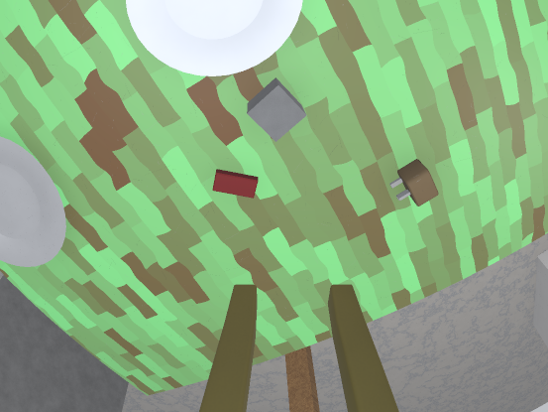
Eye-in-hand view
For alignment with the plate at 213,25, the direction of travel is left.
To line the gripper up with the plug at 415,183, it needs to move 6.7 inches right.
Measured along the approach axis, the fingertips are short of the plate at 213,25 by 11.7 inches.
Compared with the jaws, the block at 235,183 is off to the left.
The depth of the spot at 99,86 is 15.1 inches.
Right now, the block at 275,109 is 10.1 inches from the gripper tips.
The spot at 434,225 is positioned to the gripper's right.
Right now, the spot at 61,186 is 16.8 inches from the gripper tips.
